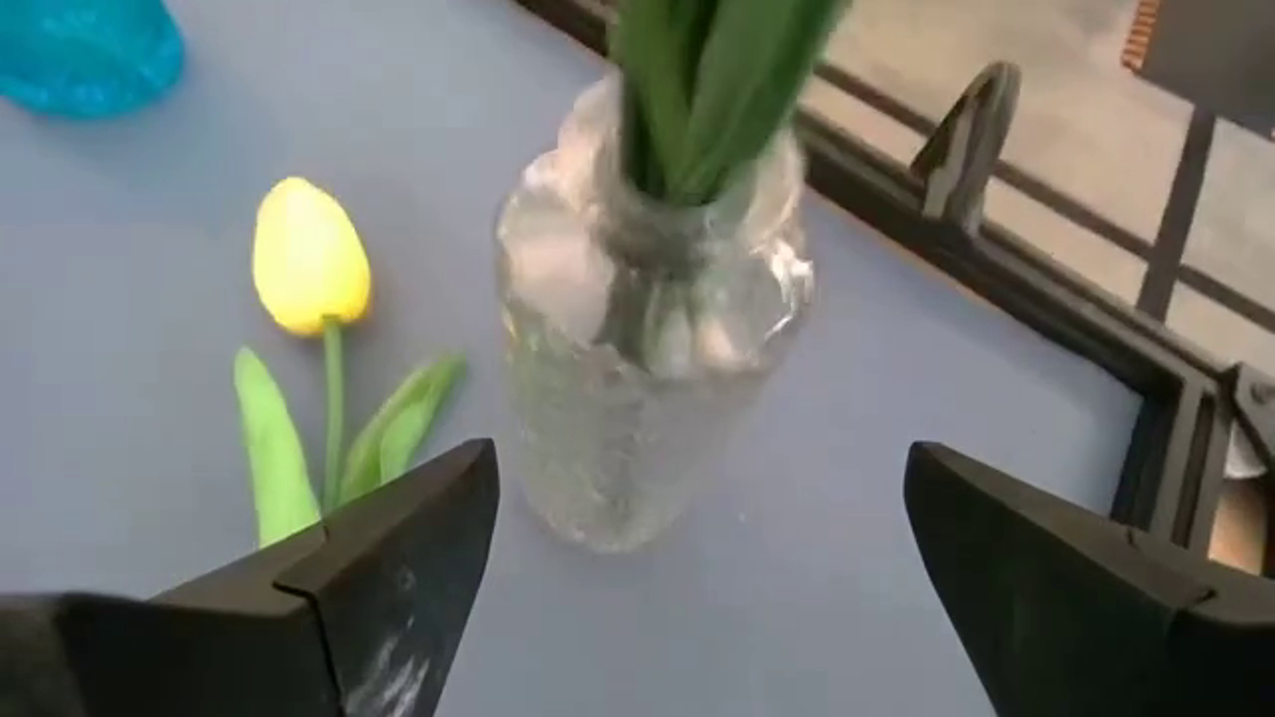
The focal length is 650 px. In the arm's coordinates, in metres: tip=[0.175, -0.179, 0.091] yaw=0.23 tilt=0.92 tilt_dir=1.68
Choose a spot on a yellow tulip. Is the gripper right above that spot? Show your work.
Yellow tulip: at (311, 271)
Where the gripper would land: (631, 599)
Error right in the image ≈ -0.108 m
Error up in the image ≈ 0.090 m
Image right, in the arm's axes = (cos(yaw), sin(yaw)) = (cos(0.23), sin(0.23)) = (0.974, 0.228)
Image up, in the arm's axes = (-sin(yaw), cos(yaw)) = (-0.228, 0.974)
Move = error right × image right + error up × image up = -0.108 × (0.974, 0.228) + 0.090 × (-0.228, 0.974) = (-0.126, 0.063) m
New position = tip + move = (0.175, -0.179) + (-0.126, 0.063) = (0.049, -0.116) m
Distance to move = √((-0.126)² + 0.063²) = 0.141 m
Lined up (within 0.02 m)? 0.141 ≥ 0.02, so no
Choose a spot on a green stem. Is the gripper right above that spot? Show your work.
Green stem: at (333, 369)
Where the gripper would land: (631, 599)
Error right in the image ≈ -0.098 m
Error up in the image ≈ 0.061 m
Image right, in the arm's axes = (cos(yaw), sin(yaw)) = (cos(0.23), sin(0.23)) = (0.974, 0.228)
Image up, in the arm's axes = (-sin(yaw), cos(yaw)) = (-0.228, 0.974)
Move = error right × image right + error up × image up = -0.098 × (0.974, 0.228) + 0.061 × (-0.228, 0.974) = (-0.109, 0.037) m
New position = tip + move = (0.175, -0.179) + (-0.109, 0.037) = (0.066, -0.142) m
Distance to move = √((-0.109)² + 0.037²) = 0.115 m
Lined up (within 0.02 m)? 0.115 ≥ 0.02, so no
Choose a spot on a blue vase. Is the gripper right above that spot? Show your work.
Blue vase: at (90, 50)
Where the gripper would land: (631, 599)
Error right in the image ≈ -0.199 m
Error up in the image ≈ 0.167 m
Image right, in the arm's axes = (cos(yaw), sin(yaw)) = (cos(0.23), sin(0.23)) = (0.974, 0.228)
Image up, in the arm's axes = (-sin(yaw), cos(yaw)) = (-0.228, 0.974)
Move = error right × image right + error up × image up = -0.199 × (0.974, 0.228) + 0.167 × (-0.228, 0.974) = (-0.232, 0.117) m
New position = tip + move = (0.175, -0.179) + (-0.232, 0.117) = (-0.057, -0.062) m
Distance to move = √((-0.232)² + 0.117²) = 0.260 m
Lined up (within 0.02 m)? 0.260 ≥ 0.02, so no
